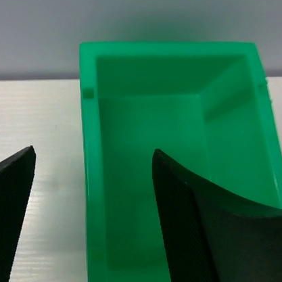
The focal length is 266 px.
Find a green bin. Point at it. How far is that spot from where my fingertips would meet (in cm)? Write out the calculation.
Where the fingertips would meet: pixel (91, 152), depth ≈ 14.9 cm
Green bin: pixel (239, 120), depth ≈ 18.6 cm
Ahead = object depth - fingertip depth = 18.6 - 14.9 = 3.7 cm
Right of the fingertips ≈ 10.2 cm
Down from the fingertips ≈ -1.9 cm
Distance = √(ahead² + right² + down²) = √(3.7² + 10.2² + (-1.9)²) = 11.0 cm
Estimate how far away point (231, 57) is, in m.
0.177
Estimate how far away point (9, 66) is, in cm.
22.6
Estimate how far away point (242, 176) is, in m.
0.185
